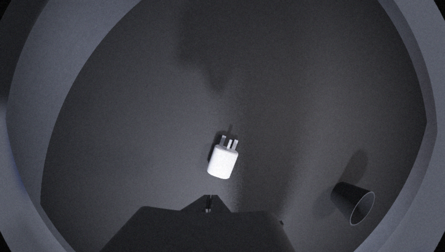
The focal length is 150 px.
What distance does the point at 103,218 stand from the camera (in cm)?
28.6

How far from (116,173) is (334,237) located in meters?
0.63

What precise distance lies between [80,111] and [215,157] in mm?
353

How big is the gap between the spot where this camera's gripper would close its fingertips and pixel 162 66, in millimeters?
242

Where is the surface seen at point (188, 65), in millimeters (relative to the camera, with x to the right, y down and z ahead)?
(-61, -110, 259)

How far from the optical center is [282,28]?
0.25 m

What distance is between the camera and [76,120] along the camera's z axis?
26.5cm

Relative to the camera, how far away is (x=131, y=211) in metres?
0.28

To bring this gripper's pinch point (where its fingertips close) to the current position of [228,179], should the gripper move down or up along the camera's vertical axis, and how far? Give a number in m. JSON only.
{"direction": "down", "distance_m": 0.031}

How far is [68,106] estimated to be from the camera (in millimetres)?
262

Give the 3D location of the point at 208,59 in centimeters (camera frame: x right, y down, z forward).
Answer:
(-2.4, -12.1, 25.8)

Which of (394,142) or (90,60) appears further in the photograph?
(394,142)

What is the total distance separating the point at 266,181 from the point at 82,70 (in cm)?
50.9

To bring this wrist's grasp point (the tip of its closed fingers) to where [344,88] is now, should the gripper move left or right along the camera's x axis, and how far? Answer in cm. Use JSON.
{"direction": "right", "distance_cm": 29.0}

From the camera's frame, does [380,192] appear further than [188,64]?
Yes

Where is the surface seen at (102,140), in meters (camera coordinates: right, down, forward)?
(-0.271, 0.032, 0.269)

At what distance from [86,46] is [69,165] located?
4.811 ft

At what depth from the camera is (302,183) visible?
277mm

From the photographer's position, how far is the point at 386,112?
0.875ft

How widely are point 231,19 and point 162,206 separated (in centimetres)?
41.3

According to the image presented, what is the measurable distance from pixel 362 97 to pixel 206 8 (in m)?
0.42

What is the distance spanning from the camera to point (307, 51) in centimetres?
25.7

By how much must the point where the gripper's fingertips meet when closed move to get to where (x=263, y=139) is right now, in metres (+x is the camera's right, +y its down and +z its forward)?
(0.086, -0.046, 0.132)

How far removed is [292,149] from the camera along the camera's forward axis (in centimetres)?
27.1
